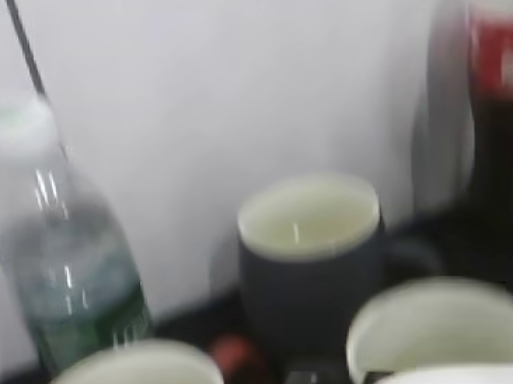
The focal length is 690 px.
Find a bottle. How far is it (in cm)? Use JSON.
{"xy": [66, 259], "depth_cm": 30.7}
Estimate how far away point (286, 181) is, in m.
0.43
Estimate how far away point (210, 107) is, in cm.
38.6
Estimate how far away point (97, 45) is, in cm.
34.3
